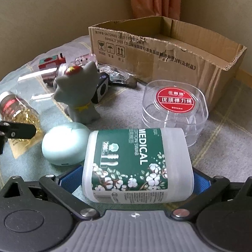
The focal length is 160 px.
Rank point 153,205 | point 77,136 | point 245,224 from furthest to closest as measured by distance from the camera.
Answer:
point 77,136, point 153,205, point 245,224

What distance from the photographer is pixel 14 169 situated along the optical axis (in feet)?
0.497

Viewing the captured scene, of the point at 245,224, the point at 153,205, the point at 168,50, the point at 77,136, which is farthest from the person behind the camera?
the point at 168,50

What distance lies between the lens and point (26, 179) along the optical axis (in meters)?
0.145

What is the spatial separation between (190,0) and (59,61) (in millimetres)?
892

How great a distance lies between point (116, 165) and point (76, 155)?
54mm

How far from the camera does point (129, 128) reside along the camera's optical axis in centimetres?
18.8

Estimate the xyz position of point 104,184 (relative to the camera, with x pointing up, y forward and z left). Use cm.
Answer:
(-4.1, 10.5, 1.5)

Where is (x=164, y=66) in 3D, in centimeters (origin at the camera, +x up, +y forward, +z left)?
(8.0, 19.9, -5.1)

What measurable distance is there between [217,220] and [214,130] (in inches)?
6.51

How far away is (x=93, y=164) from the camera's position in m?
0.115

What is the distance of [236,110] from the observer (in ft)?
0.690

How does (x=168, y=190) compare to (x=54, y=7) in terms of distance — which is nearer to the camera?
(x=168, y=190)

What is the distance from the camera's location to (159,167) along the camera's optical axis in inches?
4.31

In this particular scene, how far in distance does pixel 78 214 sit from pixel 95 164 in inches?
2.34

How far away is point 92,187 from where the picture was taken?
0.105 m

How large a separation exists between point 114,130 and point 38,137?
11.5 cm

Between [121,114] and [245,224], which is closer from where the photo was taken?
[245,224]

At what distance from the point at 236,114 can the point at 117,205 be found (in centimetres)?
21.7

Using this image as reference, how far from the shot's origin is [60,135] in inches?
6.16

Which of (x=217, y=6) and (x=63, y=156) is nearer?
(x=63, y=156)

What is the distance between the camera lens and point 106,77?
222mm

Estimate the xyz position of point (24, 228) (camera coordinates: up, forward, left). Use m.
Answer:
(-0.036, 0.039, 0.038)
